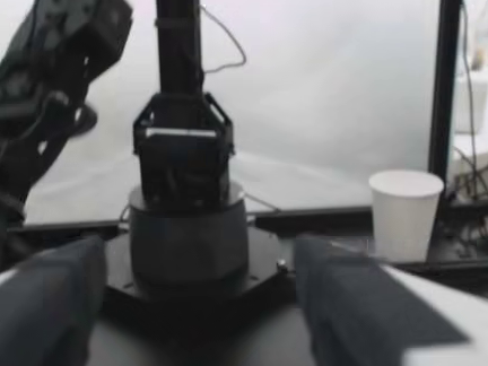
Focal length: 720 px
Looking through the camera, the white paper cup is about 28.7 inches away.
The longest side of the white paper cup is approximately 4.0 inches.
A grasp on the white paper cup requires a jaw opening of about 2.4 inches.
